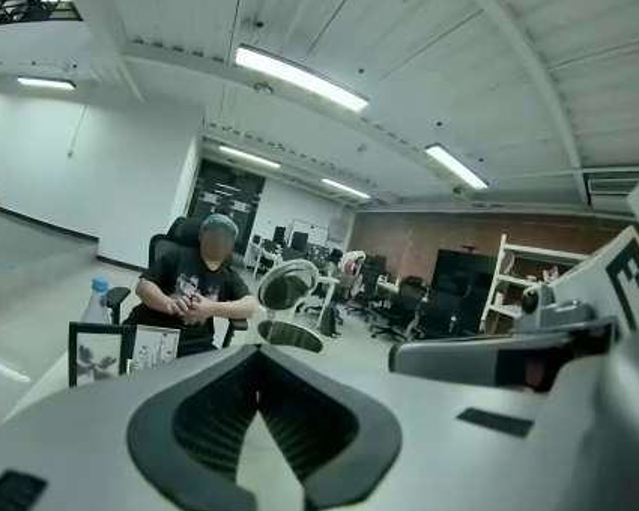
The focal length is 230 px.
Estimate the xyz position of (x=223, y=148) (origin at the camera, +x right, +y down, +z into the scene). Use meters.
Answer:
(-1.672, -1.968, 3.589)

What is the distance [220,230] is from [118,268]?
2909mm

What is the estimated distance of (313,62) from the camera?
1.802 meters

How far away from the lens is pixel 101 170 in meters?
2.251

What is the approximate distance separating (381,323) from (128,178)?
5090mm

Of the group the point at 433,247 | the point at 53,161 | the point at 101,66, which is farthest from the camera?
the point at 433,247

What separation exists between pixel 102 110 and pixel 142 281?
358.4cm

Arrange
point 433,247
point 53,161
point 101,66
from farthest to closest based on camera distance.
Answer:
1. point 433,247
2. point 53,161
3. point 101,66

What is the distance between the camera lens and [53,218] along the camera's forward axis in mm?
1966

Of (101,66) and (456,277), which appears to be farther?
(456,277)

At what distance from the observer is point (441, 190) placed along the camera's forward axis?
4.340 metres

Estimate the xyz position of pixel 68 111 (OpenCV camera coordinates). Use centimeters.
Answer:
(-375.2, -227.1, 174.6)

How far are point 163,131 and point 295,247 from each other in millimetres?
2787

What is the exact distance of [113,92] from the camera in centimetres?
207.0

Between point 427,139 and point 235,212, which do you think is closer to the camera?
point 427,139

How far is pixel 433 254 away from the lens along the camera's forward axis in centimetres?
451.6

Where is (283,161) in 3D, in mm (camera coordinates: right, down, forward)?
(-664, -1880, 4288)

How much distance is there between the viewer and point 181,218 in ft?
3.937

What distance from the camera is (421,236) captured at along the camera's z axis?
4.845 metres

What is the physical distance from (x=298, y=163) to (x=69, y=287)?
430.6cm

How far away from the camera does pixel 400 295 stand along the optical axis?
4091 mm

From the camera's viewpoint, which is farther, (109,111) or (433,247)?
(433,247)

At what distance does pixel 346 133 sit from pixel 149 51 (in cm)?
278.4
